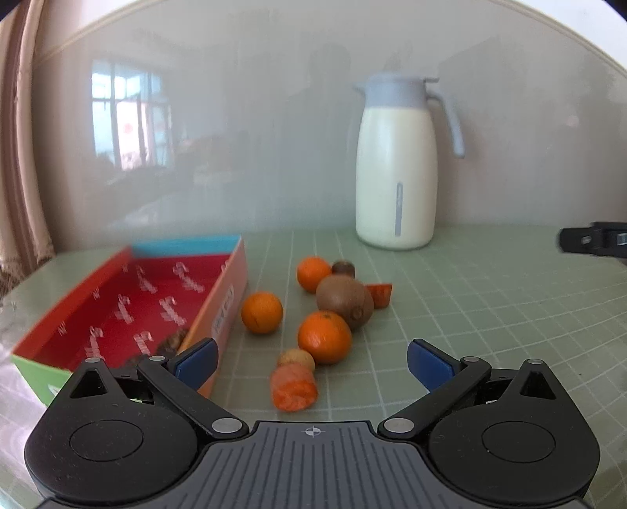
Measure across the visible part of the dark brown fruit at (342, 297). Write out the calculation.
Real size ≈ 5.3 cm
Opposite edges: (319, 283), (371, 315)
Apparent size = sqrt((371 - 319)^2 + (315 - 283)^2) = 61 px
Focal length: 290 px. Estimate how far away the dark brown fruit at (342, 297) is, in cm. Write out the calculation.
Distance = focal length * real size / apparent size = 290 * 5.3 / 61 = 25.2 cm
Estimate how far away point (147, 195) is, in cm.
51.0
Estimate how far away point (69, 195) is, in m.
0.496
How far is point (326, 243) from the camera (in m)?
0.456
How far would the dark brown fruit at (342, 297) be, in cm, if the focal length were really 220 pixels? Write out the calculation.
Distance = focal length * real size / apparent size = 220 * 5.3 / 61 = 19.1 cm
